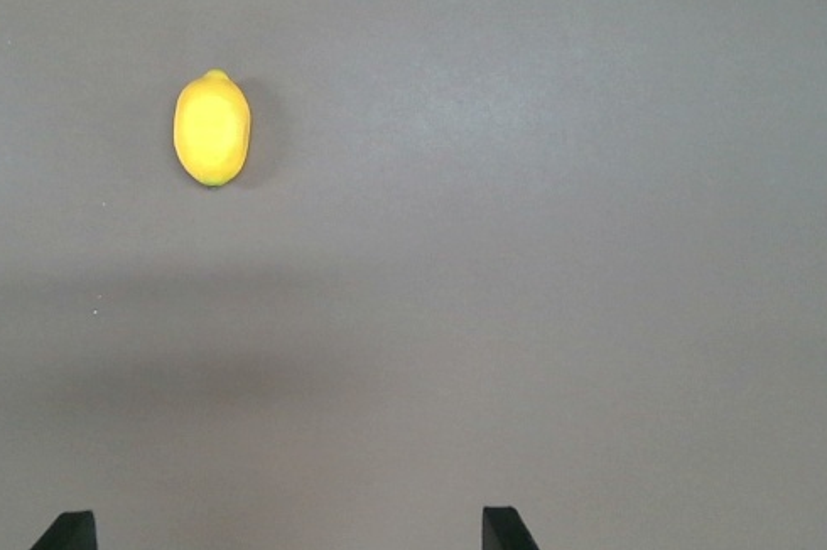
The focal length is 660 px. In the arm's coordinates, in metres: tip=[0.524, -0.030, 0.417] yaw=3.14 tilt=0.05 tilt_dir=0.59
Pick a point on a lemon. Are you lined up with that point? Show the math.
Lemon: at (211, 107)
Where the gripper would land: (336, 283)
Offset right in the picture ≈ -0.092 m
Offset up in the picture ≈ 0.145 m
Picture right, in the arm's axes = (cos(yaw), sin(yaw)) = (cos(3.14), sin(3.14)) = (-1.000, 0.002)
Picture up, in the arm's axes = (-sin(yaw), cos(yaw)) = (-0.002, -1.000)
Move = offset right × picture right + offset up × picture up = -0.092 × (-1.000, 0.002) + 0.145 × (-0.002, -1.000) = (0.092, -0.145) m
New position = tip + move = (0.524, -0.030) + (0.092, -0.145) = (0.616, -0.175) m
Length of the move = √(0.092² + (-0.145)²) = 0.172 m
Lined up (within 0.02 m)? 0.172 ≥ 0.02, so no
